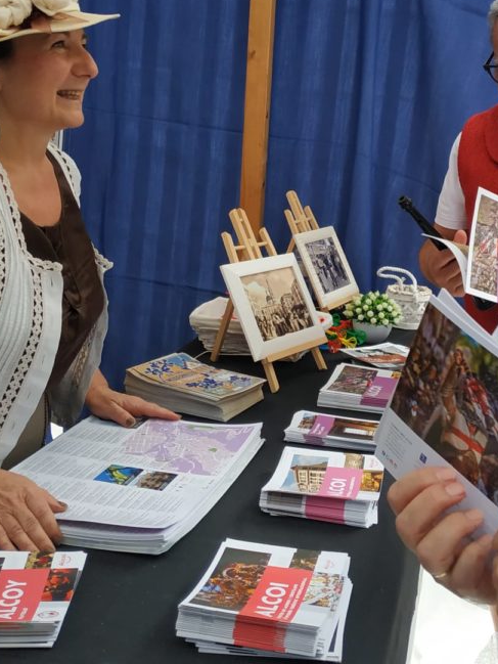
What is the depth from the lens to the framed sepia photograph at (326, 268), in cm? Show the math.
Edge pixels: (310, 230), (342, 305)
Physical size across the line of sight ≈ 28.7 cm
Size in the image = √((342 − 310)² + (305 − 230)²) = 82 px
Focal length ≈ 770 px
Depth = focal length × physical size ÷ size in the image = 770 × 28.7 ÷ 82 = 269.5 cm
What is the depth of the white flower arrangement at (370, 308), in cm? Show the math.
Edge pixels: (341, 310), (400, 316)
Physical size across the line of sight ≈ 21.1 cm
Size in the image = √((400 − 341)² + (316 − 310)²) = 59 px
Depth = focal length × physical size ÷ size in the image = 770 × 21.1 ÷ 59 = 275.4 cm
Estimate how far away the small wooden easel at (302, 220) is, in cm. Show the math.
Edge pixels: (288, 190), (293, 250)
Physical size across the line of sight ≈ 21.4 cm
Size in the image = √((293 − 288)² + (250 − 190)²) = 60 px
Depth = focal length × physical size ÷ size in the image = 770 × 21.4 ÷ 60 = 274.6 cm
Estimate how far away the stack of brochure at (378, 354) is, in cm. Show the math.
Edge pixels: (340, 349), (406, 358)
Physical size across the line of sight ≈ 21.9 cm
Size in the image = √((406 − 340)² + (358 − 349)²) = 67 px
Depth = focal length × physical size ÷ size in the image = 770 × 21.9 ÷ 67 = 251.7 cm
